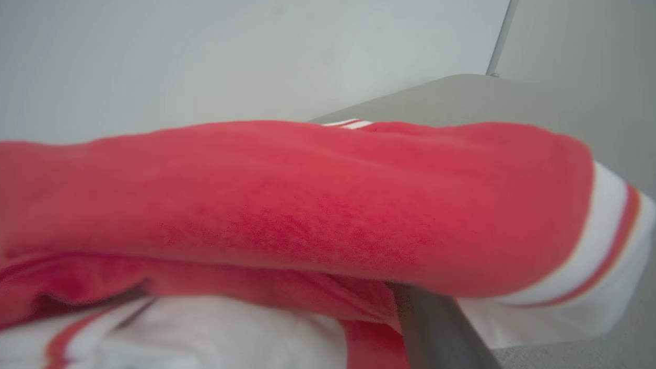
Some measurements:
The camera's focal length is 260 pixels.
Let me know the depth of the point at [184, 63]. 348 millimetres
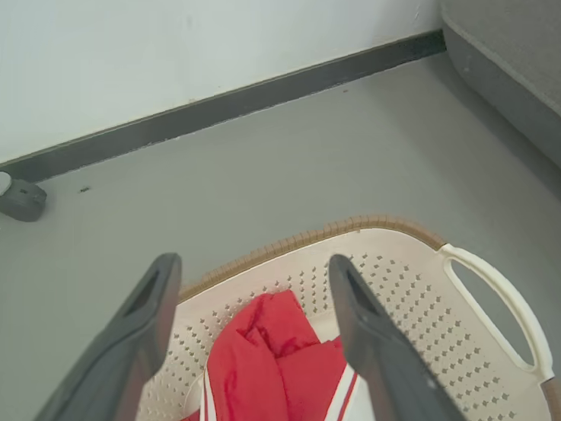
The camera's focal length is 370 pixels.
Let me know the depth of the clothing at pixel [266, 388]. 275 millimetres
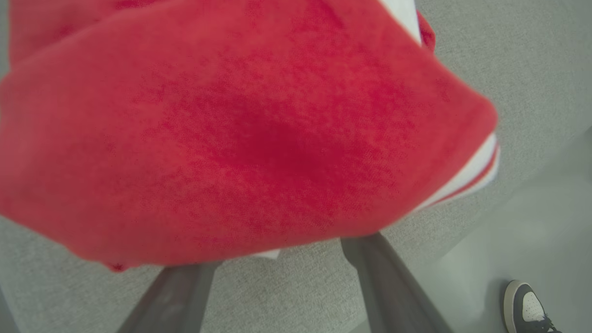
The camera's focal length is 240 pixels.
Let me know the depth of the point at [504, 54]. 172 millimetres
